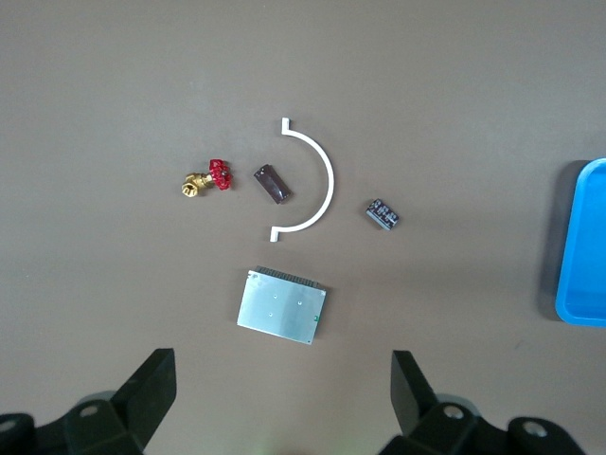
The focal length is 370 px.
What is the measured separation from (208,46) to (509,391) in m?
0.774

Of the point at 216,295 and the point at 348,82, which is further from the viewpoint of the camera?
the point at 216,295

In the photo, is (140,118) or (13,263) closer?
(140,118)

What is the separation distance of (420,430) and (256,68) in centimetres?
58.6

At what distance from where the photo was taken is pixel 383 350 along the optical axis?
2.119 ft

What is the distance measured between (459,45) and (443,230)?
28.7 centimetres

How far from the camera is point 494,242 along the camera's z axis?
1.972ft

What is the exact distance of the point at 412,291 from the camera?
625 mm

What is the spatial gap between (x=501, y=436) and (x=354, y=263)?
52.3 cm

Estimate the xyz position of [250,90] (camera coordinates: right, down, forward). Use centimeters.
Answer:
(-8.9, -22.6, 58.7)

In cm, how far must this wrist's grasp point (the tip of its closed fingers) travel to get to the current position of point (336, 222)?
46.0

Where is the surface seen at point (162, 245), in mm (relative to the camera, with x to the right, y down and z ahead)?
(-251, 25, 641)

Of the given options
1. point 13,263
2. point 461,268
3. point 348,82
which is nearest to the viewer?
point 348,82

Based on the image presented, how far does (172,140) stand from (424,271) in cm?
47.5

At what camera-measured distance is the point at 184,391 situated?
687 mm

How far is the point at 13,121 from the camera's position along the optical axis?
62.1cm

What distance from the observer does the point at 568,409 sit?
64.1 centimetres

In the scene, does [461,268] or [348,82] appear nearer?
[348,82]

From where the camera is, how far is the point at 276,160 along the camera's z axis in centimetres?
60.3

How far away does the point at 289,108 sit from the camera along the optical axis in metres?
0.588

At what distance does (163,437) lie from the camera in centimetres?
70.7

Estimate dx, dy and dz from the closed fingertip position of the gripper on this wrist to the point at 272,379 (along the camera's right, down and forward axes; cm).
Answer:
(-5.1, 20.8, 50.5)

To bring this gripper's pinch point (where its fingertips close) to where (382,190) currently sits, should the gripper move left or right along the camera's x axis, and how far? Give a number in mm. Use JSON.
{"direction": "right", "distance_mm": 134}

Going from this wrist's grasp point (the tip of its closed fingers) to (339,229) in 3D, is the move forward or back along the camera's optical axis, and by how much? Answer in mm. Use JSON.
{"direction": "forward", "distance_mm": 451}

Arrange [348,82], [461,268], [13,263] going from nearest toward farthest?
1. [348,82]
2. [461,268]
3. [13,263]

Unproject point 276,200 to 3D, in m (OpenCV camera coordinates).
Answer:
(-0.047, -0.051, 0.599)

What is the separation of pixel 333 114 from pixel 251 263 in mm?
284
